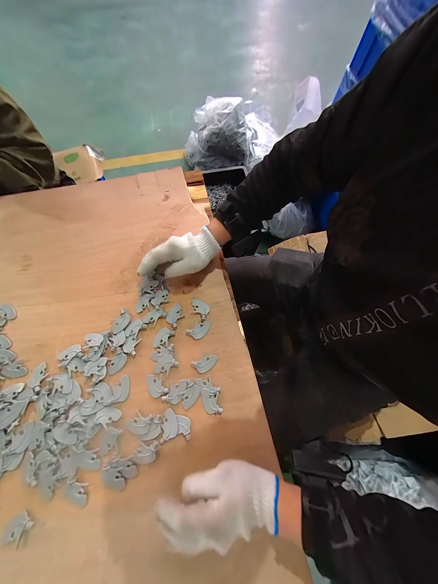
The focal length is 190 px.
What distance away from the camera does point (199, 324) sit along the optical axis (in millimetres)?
392

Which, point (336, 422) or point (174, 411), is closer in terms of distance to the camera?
point (174, 411)

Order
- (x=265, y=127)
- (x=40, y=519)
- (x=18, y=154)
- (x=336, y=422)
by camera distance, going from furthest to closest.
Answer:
(x=265, y=127)
(x=18, y=154)
(x=336, y=422)
(x=40, y=519)

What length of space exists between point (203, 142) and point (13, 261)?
40.62 inches

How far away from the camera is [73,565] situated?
0.911ft

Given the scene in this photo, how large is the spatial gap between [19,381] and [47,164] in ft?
2.00

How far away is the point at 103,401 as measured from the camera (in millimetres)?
345

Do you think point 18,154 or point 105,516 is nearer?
point 105,516

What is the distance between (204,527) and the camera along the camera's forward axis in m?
0.24

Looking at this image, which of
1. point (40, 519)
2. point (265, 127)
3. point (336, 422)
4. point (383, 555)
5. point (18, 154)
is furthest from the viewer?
point (265, 127)

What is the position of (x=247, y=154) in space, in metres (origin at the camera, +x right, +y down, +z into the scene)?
(0.166, -0.803, 1.107)

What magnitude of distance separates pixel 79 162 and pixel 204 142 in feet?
2.09

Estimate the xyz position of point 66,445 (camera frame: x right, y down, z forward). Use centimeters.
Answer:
(-25.7, 25.8, 32.0)

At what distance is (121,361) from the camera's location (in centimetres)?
36.5

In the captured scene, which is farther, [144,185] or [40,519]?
[144,185]

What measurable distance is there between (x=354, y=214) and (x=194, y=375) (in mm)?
352

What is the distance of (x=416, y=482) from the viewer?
537 mm

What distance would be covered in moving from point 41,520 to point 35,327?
313mm

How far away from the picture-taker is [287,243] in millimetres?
706

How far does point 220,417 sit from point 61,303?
0.40 metres

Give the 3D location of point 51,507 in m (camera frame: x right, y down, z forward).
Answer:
(-0.263, 0.338, 0.298)

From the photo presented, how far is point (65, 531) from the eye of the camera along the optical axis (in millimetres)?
289

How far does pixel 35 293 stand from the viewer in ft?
1.36
